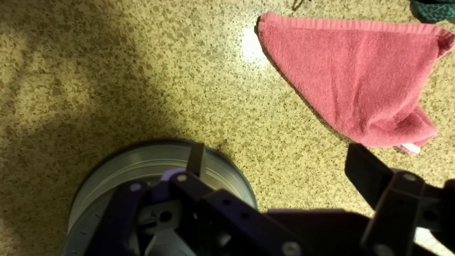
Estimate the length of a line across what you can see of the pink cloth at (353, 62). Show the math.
Physical size ≈ 15.6 cm
Opposite edges: (348, 137), (357, 21)
Size in the image = √((357 - 348)² + (137 - 21)²) = 116 px
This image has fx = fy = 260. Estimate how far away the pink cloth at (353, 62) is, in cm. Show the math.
Distance = focal length · physical size / size in the image = 260 · 15.6 / 116 = 35.0 cm
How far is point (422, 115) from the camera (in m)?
0.364
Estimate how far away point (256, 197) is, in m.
0.380
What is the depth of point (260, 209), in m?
0.385
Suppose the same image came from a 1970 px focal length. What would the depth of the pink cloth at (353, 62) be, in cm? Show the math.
Distance = focal length · physical size / size in the image = 1970 · 15.6 / 116 = 264.9 cm
